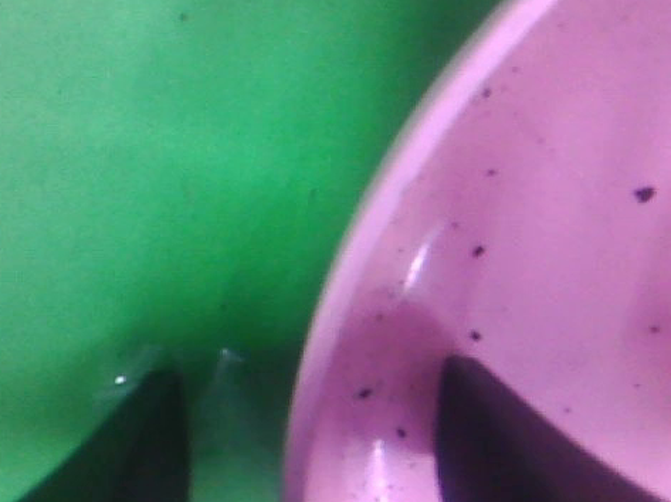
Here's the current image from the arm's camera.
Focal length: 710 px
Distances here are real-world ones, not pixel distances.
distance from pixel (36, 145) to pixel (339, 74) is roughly 0.048 m
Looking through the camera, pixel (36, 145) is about 0.107 m away.
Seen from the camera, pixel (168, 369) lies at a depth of 0.119 m.
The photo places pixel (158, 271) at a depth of 0.115 m.
